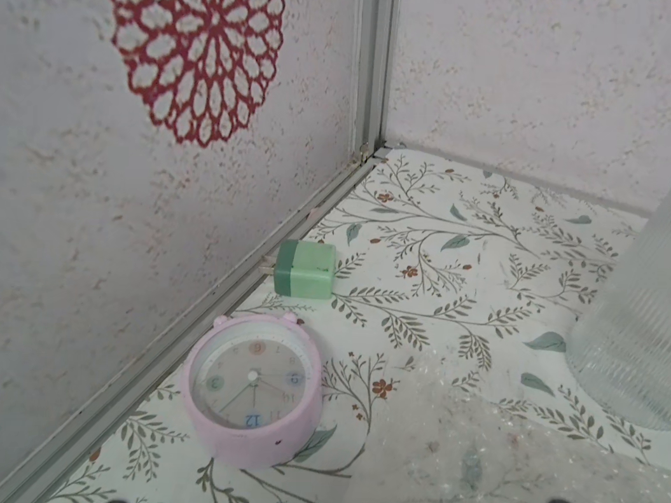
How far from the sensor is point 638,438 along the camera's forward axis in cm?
24.9

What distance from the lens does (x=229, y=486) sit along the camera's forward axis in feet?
0.75

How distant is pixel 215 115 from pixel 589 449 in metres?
0.35

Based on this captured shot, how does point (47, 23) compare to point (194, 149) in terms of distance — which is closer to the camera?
point (47, 23)

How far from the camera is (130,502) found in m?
0.23

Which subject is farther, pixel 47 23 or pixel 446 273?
pixel 446 273

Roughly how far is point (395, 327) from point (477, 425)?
0.09m

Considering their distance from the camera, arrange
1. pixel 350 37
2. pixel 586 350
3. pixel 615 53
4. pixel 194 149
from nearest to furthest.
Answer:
pixel 586 350, pixel 194 149, pixel 615 53, pixel 350 37

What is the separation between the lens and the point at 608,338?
0.27 meters

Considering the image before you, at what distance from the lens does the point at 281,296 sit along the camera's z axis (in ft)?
1.10

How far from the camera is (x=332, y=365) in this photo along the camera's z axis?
11.36 inches

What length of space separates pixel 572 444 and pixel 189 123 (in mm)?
334

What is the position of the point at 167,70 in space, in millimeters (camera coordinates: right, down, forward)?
(-115, -115, 305)

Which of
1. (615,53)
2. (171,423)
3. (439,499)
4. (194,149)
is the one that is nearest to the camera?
(439,499)

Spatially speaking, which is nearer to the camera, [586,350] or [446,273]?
[586,350]

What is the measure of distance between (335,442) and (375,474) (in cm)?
2.9

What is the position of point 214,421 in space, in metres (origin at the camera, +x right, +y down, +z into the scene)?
(-0.068, 0.091, 0.236)

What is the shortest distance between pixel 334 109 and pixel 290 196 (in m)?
0.11

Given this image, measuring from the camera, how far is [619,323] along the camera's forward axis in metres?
0.26

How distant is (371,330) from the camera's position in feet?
1.01

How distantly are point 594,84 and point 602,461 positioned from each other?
333 millimetres

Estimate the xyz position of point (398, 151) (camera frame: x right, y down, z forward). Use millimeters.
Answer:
(73, -107, 500)

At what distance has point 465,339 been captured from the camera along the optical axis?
0.30 meters
